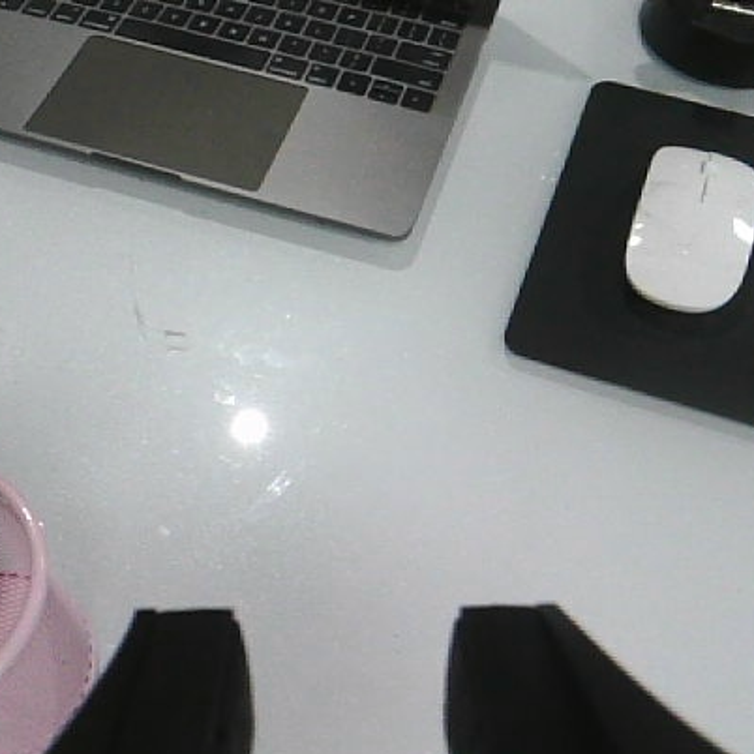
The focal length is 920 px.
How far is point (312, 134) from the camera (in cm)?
50.8
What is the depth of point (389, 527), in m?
0.401
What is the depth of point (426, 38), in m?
0.548
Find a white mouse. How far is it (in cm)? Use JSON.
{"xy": [693, 233], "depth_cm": 45.6}
